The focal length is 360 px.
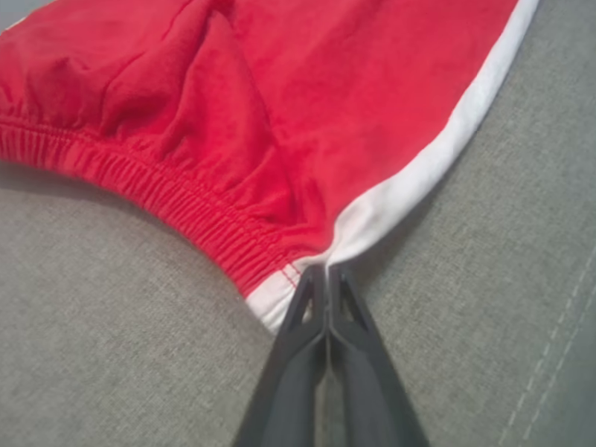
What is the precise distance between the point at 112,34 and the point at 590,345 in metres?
0.217

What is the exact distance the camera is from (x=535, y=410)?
0.097m

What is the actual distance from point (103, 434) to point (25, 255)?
0.084 metres

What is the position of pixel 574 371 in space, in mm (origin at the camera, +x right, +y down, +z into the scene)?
(86, 46, 101)

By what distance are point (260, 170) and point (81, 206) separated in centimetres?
8.4

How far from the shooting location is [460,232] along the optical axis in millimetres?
129

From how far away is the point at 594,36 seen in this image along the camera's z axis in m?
0.172

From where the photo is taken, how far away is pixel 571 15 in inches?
7.18

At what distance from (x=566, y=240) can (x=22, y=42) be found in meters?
0.223

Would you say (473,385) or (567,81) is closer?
(473,385)

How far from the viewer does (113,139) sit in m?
0.145

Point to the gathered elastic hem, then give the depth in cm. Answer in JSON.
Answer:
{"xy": [140, 180], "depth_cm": 13.9}

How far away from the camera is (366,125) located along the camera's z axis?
0.145 metres

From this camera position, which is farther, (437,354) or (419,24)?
(419,24)

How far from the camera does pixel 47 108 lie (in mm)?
144

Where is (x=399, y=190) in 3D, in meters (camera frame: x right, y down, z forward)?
(0.036, -0.011, 0.125)

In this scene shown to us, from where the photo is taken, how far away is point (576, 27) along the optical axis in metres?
0.177

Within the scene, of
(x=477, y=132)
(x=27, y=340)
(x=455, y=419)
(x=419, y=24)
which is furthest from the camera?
(x=419, y=24)
